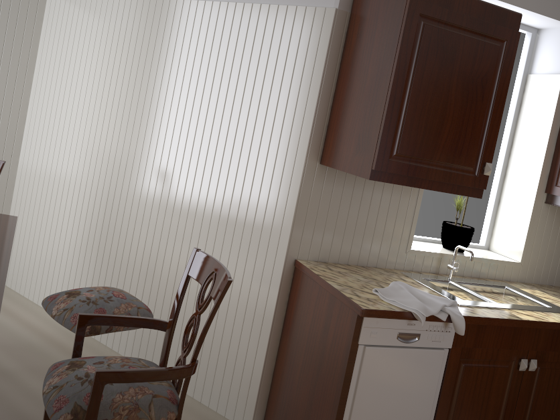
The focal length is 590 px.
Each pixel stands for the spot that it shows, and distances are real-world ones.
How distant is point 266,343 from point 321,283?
49cm

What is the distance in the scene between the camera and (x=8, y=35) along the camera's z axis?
3719mm

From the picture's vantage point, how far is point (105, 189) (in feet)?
11.1

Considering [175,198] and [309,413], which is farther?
[175,198]

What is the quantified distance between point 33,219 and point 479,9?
9.64 feet

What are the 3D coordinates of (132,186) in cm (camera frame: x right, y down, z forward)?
(-81, -13, 326)

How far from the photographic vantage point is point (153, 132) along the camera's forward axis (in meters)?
3.17

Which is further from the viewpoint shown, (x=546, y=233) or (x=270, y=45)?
(x=546, y=233)

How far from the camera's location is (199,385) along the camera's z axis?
2.98 meters

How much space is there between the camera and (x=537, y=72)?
10.6 ft

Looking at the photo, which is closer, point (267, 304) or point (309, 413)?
point (309, 413)

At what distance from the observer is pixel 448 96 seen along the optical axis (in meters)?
2.29

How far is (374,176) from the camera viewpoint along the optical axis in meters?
2.26

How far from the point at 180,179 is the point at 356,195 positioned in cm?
93

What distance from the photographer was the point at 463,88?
7.57 feet

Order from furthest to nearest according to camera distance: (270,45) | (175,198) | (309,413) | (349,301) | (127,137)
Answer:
(127,137)
(175,198)
(270,45)
(309,413)
(349,301)

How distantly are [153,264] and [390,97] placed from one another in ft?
5.31

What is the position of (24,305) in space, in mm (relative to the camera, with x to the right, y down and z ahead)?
(-1572, 586, 3704)

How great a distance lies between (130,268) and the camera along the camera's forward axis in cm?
327

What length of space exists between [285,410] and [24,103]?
260 cm

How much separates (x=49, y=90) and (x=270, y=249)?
198 cm

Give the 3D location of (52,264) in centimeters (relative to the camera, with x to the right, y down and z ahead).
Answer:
(-140, 33, 368)

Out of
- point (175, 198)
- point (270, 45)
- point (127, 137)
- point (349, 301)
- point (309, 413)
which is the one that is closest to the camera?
point (349, 301)
